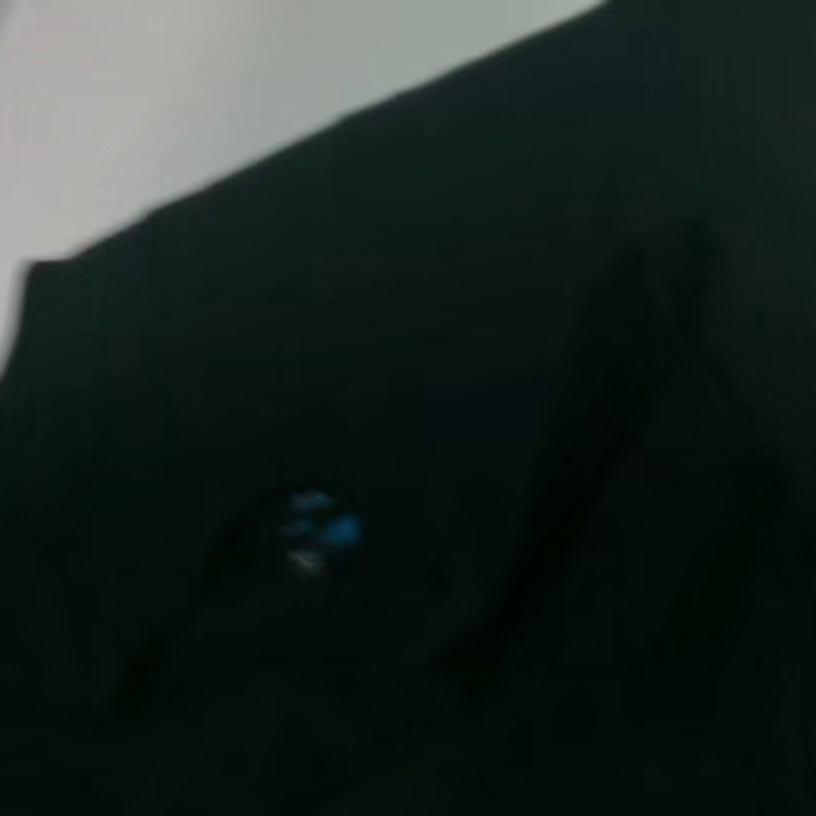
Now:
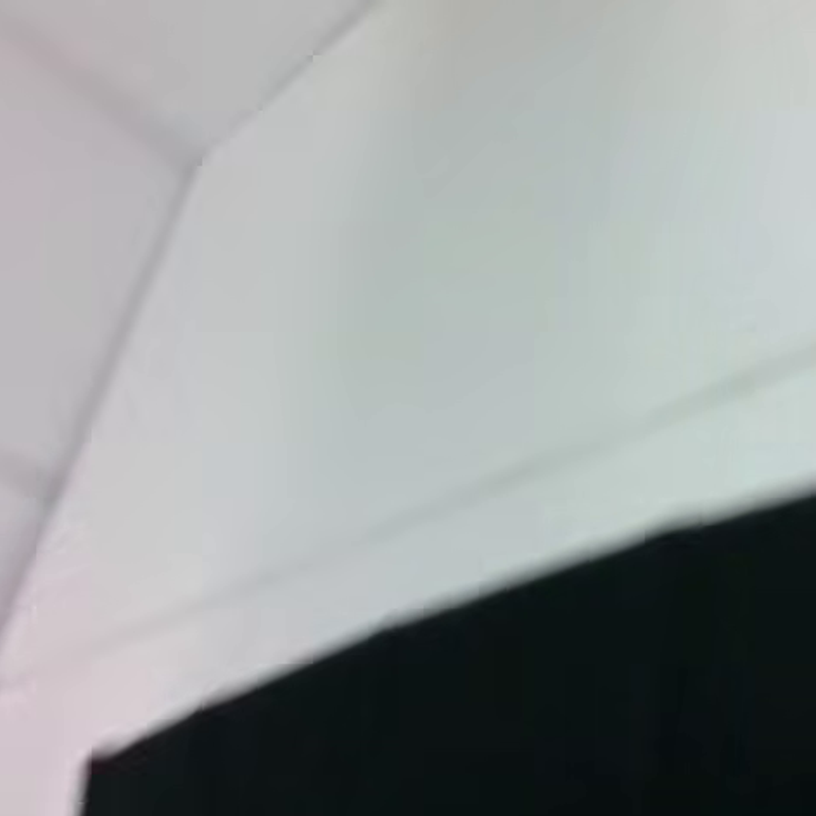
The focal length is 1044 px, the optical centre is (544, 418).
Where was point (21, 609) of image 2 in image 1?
out of view
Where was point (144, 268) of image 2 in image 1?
out of view
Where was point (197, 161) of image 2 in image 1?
out of view
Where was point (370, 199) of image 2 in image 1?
[247, 26]
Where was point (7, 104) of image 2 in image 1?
out of view
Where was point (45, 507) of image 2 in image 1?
out of view
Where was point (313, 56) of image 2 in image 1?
out of view
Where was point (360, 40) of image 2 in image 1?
out of view
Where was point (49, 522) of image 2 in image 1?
out of view
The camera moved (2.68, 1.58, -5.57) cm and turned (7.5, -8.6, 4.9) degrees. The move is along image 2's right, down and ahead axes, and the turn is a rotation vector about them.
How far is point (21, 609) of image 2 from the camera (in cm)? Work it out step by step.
Match in image 1: out of view, so can't triangulate
Estimated depth ~ 82.7 cm
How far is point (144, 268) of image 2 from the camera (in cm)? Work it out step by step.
Match in image 1: out of view, so can't triangulate
Estimated depth ~ 105.9 cm
